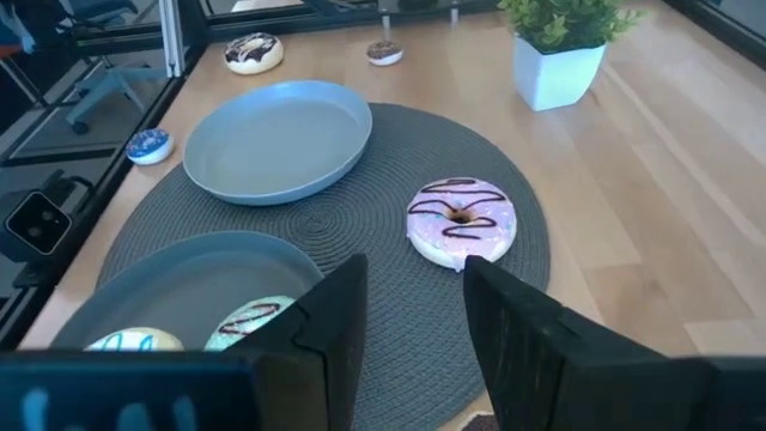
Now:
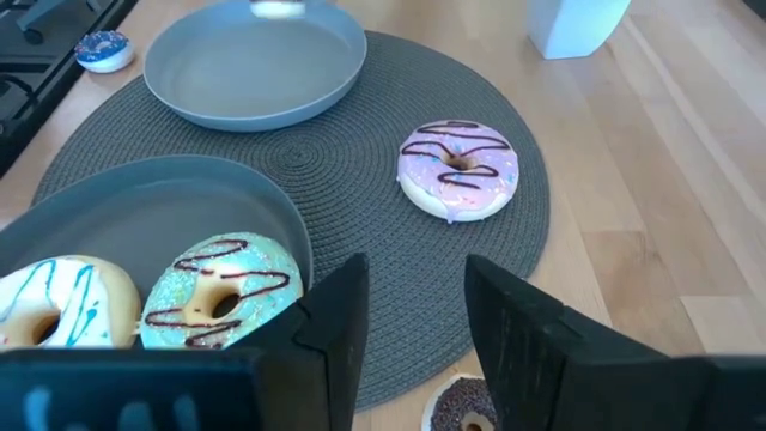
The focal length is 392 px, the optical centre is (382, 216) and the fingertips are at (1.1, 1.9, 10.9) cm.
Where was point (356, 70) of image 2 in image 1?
[365, 139]
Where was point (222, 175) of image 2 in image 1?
[252, 246]
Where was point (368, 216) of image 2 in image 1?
[384, 271]
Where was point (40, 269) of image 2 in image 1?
[109, 342]
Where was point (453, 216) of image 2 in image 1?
[459, 265]
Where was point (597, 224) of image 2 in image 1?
[596, 260]
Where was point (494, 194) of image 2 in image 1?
[494, 243]
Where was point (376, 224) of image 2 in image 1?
[392, 278]
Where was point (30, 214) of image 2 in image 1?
[96, 296]
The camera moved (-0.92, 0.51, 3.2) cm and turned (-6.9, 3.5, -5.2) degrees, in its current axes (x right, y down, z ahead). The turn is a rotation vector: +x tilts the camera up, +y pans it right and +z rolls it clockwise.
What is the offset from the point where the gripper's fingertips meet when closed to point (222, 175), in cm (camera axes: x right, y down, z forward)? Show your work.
In image 1: (252, 246)
Lens distortion: small
Corrected for the turn = (252, 246) rotated by (6.9, -3.5, 5.2) degrees = (225, 186)
Parallax in y = 186 - 175 = 11 px
Pixels from centre = 186 - 216 = -30 px
Depth = (focal length * move down - pixels from centre * move ahead) / parallax = (392 * 0.51 - (-30) * 3.2) / 11 = (199.92 - (-96)) / 11 = 295.92 / 11 = 26.9 cm
Right of the camera = (x - centre x) * depth / focal length = (222 - 382) * 26.9 / 392 = -11.0 cm
Down from the camera = (y - centre y) * depth / focal length = (175 - 216) * 26.9 / 392 = -2.8 cm
Offset = (right, down, depth) - fingertips = (-11.0, -2.8, 26.9) - (1.1, 1.9, 10.9) = (-12.1, -4.7, 16.0) cm
Between the fingers? no
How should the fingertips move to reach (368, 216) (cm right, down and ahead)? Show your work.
In image 1: (384, 271)
Lens distortion: small
Corrected for the turn = (384, 271) rotated by (6.9, -3.5, 5.2) degrees = (357, 222)
Parallax in x = 357 - 368 = -11 px
Pixels from centre = 357 - 382 = -25 px
Depth = (focal length * move right - pixels from centre * move ahead) / parallax = (392 * (-0.92) - (-25) * 3.2) / (-11) = (-360.64 - (-80)) / (-11) = -280.64 / (-11) = 25.5 cm
Right of the camera = (x - centre x) * depth / focal length = (368 - 382) * 25.5 / 392 = -0.9 cm
Down from the camera = (y - centre y) * depth / focal length = (216 - 216) * 25.5 / 392 = 0.0 cm
Offset = (right, down, depth) - fingertips = (-0.9, 0.0, 25.5) - (1.1, 1.9, 10.9) = (-2.0, -1.9, 14.6) cm
Between the fingers? no
